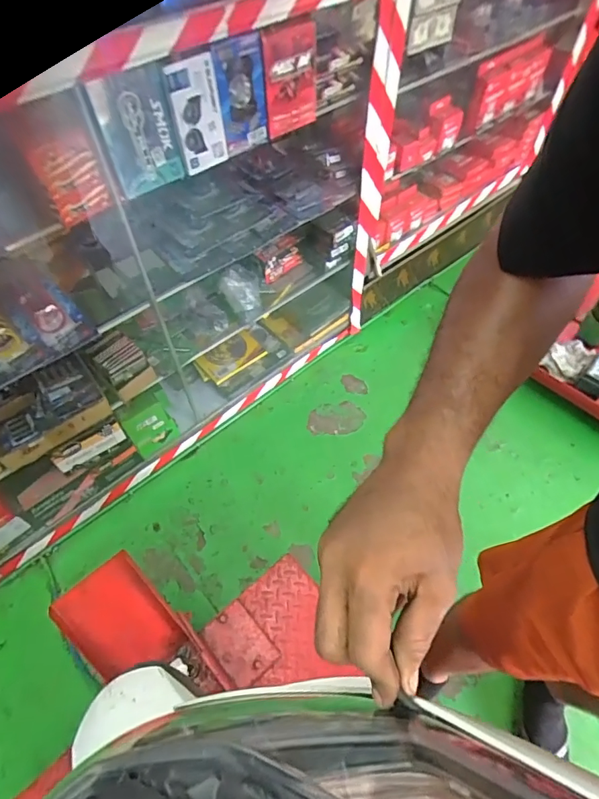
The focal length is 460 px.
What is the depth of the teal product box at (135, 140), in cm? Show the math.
Endpoints: (120, 72), (159, 187)
Actual span ≈ 20.9 cm
Span in pixels = √((159 - 120)² + (187 - 72)²) = 121 px
Distance from the camera = focal length · actual span / span in pixels = 460 · 20.9 / 121 = 79.5 cm
